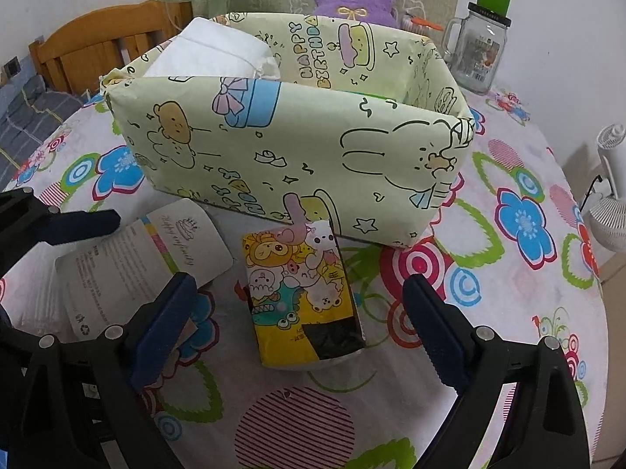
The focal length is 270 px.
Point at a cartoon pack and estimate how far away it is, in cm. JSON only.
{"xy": [302, 292], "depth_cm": 12.4}
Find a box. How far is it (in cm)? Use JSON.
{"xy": [292, 152], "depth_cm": 12.0}
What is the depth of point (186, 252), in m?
0.14
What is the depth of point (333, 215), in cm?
15.0
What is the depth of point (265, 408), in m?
0.11
